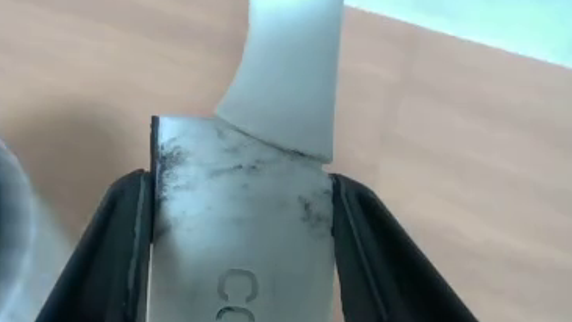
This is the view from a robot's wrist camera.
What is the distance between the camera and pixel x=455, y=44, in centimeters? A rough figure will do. Approximately 56 cm
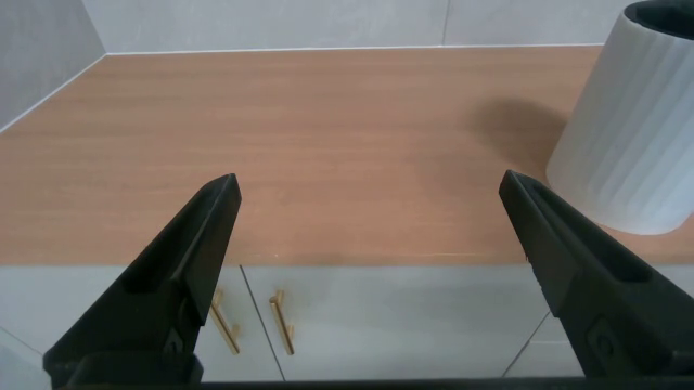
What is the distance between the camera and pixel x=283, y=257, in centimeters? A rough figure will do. Approximately 36 cm
